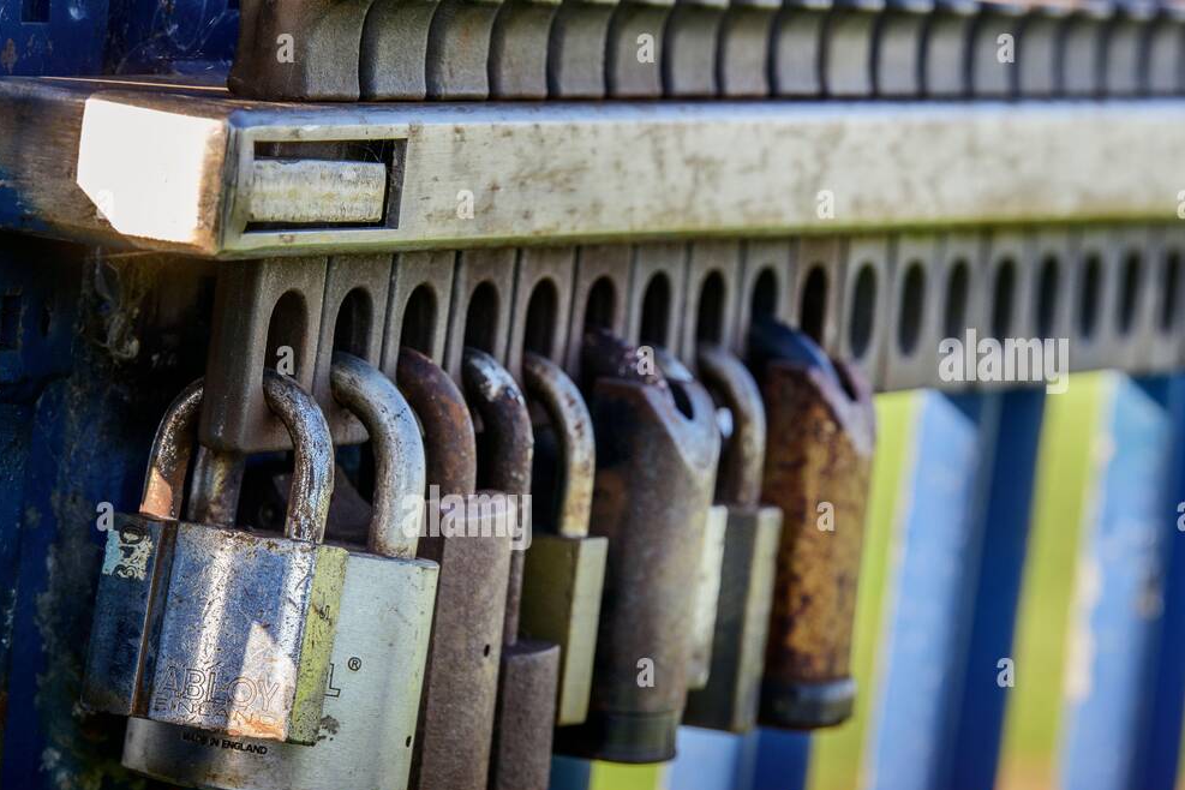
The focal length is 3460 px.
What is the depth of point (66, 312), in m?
0.669
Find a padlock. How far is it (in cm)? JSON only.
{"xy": [514, 702], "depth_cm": 70.4}
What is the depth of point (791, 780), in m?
0.941
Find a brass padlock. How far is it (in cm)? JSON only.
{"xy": [458, 600], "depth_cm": 68.0}
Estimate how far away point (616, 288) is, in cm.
75.7
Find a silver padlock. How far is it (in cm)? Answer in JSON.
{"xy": [357, 663], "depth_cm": 65.3}
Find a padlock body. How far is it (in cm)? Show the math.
Position in the image: (645, 566)
Endpoints: (629, 762), (658, 388)
Size in the image = √((658 - 629)² + (762 - 388)²) = 375 px
Real size ≈ 8.1 cm
Depth = focal length × real size / size in the image = 3460 × 8.1 / 375 = 74.7 cm
